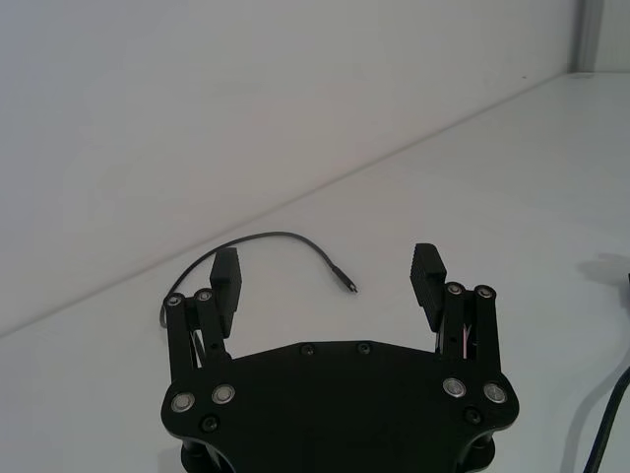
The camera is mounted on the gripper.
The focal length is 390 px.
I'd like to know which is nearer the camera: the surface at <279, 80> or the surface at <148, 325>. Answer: The surface at <148, 325>.
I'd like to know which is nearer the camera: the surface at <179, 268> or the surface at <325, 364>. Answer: The surface at <325, 364>.
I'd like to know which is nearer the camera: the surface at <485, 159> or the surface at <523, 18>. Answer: The surface at <485, 159>.
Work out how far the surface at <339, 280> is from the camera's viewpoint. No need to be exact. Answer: 41 cm.
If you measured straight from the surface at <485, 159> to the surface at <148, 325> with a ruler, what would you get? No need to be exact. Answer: 50 cm.
